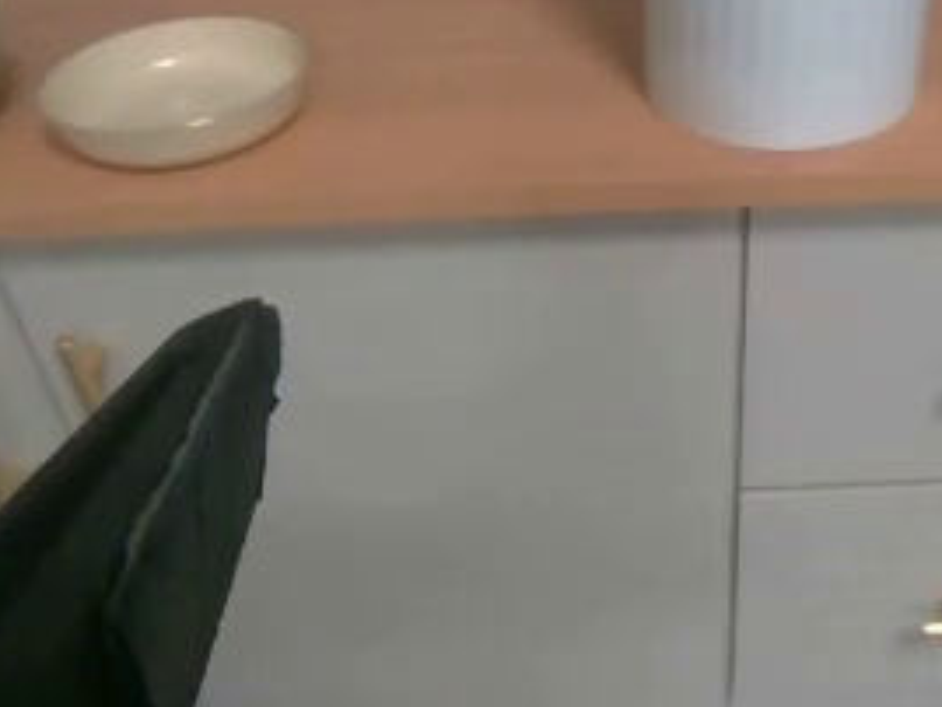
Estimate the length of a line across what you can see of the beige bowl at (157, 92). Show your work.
Actual size ≈ 13.7 cm
Edge pixels: (43, 92), (302, 92)
Apparent size = 302 - 43 = 259 px
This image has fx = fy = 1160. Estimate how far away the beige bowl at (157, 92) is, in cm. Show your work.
Distance from the camera = focal length * actual size / apparent size = 1160 * 13.7 / 259 = 61.4 cm
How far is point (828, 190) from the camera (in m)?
0.545
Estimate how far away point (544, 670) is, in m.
0.816
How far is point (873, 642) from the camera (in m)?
0.805
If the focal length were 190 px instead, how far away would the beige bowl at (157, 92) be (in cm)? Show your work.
Distance from the camera = focal length * actual size / apparent size = 190 * 13.7 / 259 = 10.1 cm
